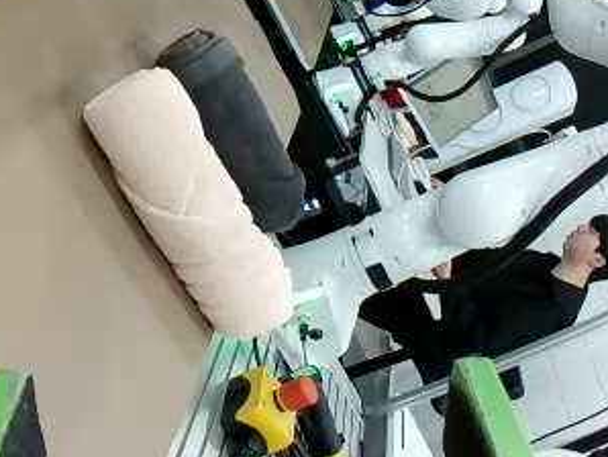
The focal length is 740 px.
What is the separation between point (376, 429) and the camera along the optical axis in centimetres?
132.1

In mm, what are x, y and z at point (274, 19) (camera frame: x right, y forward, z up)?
(-76, 1976, 572)

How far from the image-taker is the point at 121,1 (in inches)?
26.39

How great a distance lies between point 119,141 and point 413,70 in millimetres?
1701

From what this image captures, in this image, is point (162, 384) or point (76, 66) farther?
point (76, 66)

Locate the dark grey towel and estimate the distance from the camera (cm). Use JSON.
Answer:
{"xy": [233, 131], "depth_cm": 66.7}

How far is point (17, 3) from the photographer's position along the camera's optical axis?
19.28 inches

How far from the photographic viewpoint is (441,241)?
1034 mm

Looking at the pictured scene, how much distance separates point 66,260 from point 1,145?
0.080 m

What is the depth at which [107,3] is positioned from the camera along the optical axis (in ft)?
2.090

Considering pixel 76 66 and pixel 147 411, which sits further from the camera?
pixel 76 66

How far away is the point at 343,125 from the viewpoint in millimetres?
2177

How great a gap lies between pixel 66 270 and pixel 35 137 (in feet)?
0.300

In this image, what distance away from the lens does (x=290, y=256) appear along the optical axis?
1.117m

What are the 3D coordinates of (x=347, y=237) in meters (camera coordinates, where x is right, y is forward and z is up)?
(0.064, 1.076, -0.014)

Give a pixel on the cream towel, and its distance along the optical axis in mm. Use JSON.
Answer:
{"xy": [188, 205], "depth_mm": 517}

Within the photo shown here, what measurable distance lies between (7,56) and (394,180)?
2.140 metres

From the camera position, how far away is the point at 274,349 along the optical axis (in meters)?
1.036
